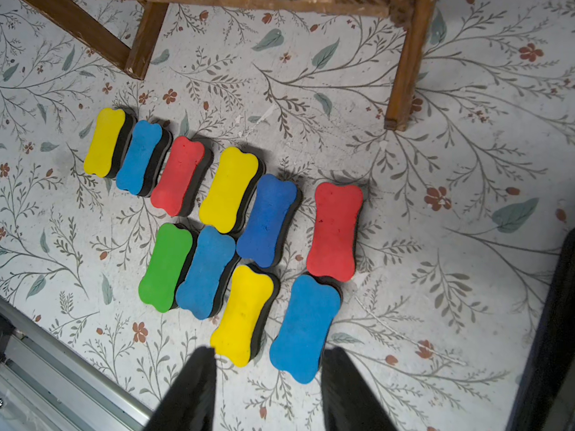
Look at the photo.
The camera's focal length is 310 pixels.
> From the camera's point of view, is pixel (319, 97) or pixel (52, 327) farther away? Answer in a sentence.
Between pixel (52, 327) and pixel (319, 97), the object deeper in the scene is pixel (52, 327).
> Determine the distance from pixel (157, 121) to pixel (104, 425). Round it. Answer in a sentence.
The direct distance between pixel (157, 121) and pixel (104, 425) works out to 29 cm.
> i need the depth for pixel (291, 305)
Round it. Answer in a sentence.
The estimated depth of pixel (291, 305) from the camera is 25 cm.
> What depth would a depth sensor at the camera report for pixel (157, 121)? Round it. Answer in a sentence.
The camera sees pixel (157, 121) at a depth of 33 cm.
> depth of pixel (104, 425) relative to pixel (421, 396), how much more
Round it. Answer in a sentence.
The extra depth of pixel (104, 425) over pixel (421, 396) is 6 cm.
> From this vantage point, how far off is pixel (415, 295)? Round it. Answer in a sentence.
The camera sees pixel (415, 295) at a depth of 25 cm.
